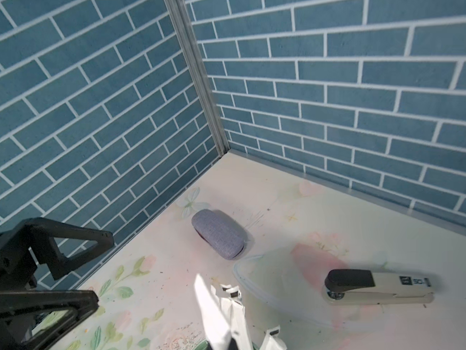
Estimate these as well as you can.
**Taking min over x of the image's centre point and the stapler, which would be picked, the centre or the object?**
The centre.

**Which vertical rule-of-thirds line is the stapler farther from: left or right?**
Left.

